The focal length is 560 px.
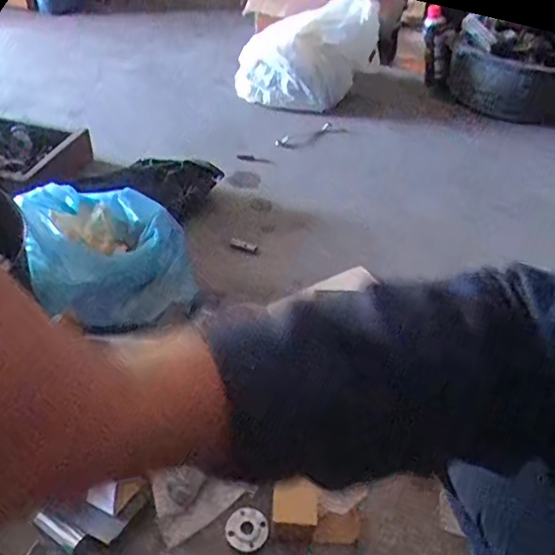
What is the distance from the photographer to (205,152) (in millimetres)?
1610

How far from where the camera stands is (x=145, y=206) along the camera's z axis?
3.161 feet

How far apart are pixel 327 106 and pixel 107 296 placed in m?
1.01

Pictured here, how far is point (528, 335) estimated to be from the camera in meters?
0.26

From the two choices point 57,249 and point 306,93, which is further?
point 306,93

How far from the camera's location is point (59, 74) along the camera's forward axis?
5.342ft

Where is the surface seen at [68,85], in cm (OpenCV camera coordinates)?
(-61.9, -56.8, 163.4)

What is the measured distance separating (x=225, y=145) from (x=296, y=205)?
0.26 m

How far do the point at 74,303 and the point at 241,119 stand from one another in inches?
32.56

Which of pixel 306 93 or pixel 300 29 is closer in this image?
pixel 300 29

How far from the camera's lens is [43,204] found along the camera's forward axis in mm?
850

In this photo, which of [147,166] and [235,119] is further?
[235,119]

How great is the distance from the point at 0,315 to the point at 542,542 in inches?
16.32

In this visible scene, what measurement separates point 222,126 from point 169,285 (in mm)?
753

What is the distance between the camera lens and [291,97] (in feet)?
5.25

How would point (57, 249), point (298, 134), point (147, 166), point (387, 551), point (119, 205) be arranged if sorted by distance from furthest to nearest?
point (298, 134) → point (147, 166) → point (119, 205) → point (57, 249) → point (387, 551)

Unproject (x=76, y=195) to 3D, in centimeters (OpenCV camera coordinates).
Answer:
(-34.8, -14.3, 95.7)

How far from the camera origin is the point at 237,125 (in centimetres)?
151.9

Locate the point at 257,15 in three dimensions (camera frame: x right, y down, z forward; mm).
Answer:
(-67, -881, 1861)

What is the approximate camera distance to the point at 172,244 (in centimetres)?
94.7

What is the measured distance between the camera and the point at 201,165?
1222mm

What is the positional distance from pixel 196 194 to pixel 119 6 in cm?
129.5

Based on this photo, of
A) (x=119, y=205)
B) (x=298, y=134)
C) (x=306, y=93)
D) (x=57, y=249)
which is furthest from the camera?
(x=306, y=93)
